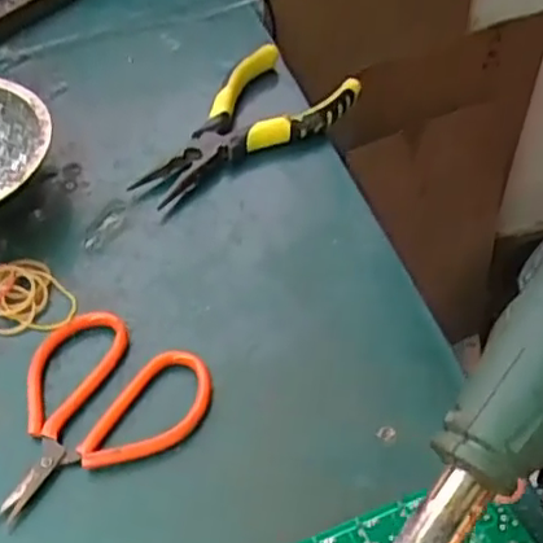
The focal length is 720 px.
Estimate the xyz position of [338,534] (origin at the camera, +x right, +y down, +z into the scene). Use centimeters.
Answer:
(2.7, 10.6, 28.1)

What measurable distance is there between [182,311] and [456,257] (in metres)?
0.802

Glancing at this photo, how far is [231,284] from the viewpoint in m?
0.391

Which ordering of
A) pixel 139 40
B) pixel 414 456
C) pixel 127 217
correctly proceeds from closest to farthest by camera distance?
pixel 414 456 → pixel 127 217 → pixel 139 40

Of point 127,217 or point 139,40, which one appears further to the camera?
point 139,40

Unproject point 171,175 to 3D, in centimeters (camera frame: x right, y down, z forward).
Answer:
(-6.0, -5.5, 43.8)

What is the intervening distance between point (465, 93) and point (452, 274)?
31.9cm

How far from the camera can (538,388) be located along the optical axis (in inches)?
8.18

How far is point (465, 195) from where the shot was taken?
40.79 inches

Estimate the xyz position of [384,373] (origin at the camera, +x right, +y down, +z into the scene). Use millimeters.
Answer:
(54, 50, 349)

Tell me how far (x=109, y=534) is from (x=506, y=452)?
0.171 metres

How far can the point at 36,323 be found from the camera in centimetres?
37.2

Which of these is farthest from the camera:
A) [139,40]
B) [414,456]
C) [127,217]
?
[139,40]

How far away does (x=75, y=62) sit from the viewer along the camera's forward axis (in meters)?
0.509

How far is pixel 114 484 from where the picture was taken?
308mm

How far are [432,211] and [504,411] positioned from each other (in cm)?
84.0

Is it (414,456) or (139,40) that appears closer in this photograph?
(414,456)

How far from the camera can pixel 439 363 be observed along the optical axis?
0.349 m

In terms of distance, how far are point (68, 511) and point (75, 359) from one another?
87 mm

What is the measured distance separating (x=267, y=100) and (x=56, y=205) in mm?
158

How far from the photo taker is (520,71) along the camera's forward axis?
2.938 ft

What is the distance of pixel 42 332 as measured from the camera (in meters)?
0.367

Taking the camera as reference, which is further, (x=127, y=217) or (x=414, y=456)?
(x=127, y=217)
